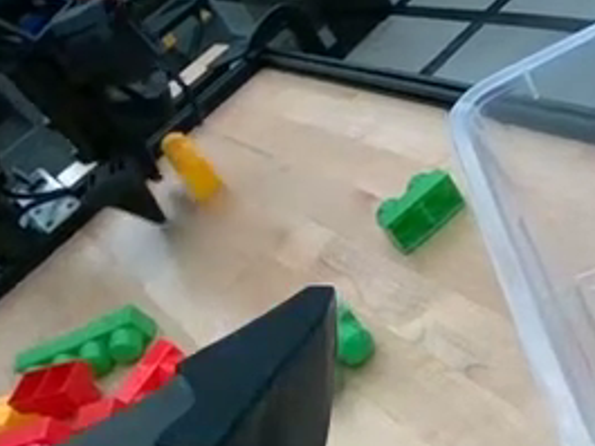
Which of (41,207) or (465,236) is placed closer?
(465,236)

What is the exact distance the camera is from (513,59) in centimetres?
224.8

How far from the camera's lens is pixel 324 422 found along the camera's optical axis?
96 mm

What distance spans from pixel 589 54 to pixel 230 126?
1.849 ft

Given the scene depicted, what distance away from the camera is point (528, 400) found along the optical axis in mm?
404

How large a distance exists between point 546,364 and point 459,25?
99.96 inches

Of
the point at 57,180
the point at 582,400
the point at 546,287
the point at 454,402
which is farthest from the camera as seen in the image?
the point at 57,180

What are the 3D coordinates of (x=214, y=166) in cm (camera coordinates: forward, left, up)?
(83.0, 8.8, 6.3)

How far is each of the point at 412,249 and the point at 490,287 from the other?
85 mm

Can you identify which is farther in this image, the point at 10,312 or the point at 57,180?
the point at 57,180

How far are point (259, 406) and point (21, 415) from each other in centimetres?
61.6

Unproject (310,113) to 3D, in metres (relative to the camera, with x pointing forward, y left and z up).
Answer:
(0.795, -0.018, 0.120)

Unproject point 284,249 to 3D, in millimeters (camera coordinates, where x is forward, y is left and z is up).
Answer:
(643, 9, -23)

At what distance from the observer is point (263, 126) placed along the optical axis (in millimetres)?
832

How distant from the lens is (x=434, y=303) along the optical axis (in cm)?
50.0

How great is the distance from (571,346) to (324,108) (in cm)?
55.2

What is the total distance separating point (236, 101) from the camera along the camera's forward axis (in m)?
0.92

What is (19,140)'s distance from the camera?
11.156 feet

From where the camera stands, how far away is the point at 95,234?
2.827ft

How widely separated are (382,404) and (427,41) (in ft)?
7.75

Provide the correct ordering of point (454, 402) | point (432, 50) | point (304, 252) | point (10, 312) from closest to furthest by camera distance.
point (454, 402), point (304, 252), point (10, 312), point (432, 50)

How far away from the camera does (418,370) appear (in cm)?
46.5

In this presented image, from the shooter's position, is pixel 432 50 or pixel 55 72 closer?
pixel 55 72
